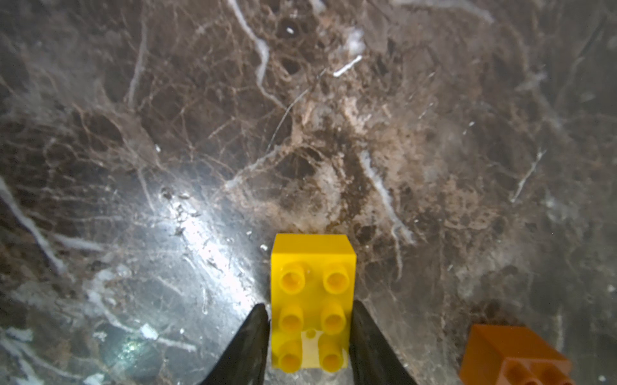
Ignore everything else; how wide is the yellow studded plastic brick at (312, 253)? around 1.2 inches
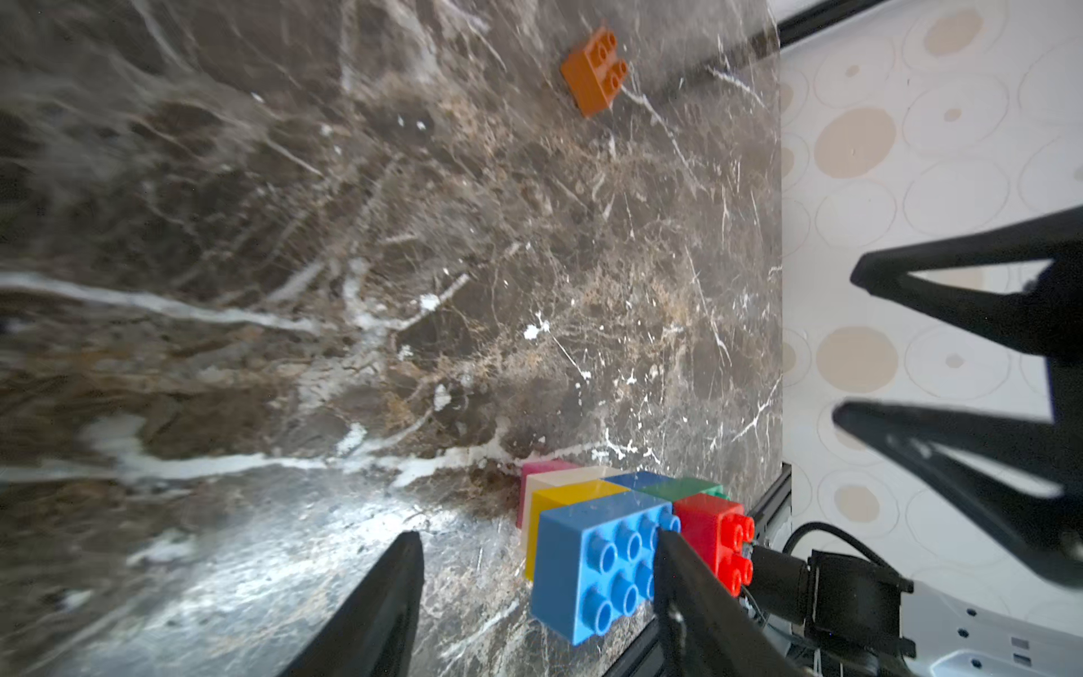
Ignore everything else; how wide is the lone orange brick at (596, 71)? around 1.5 inches
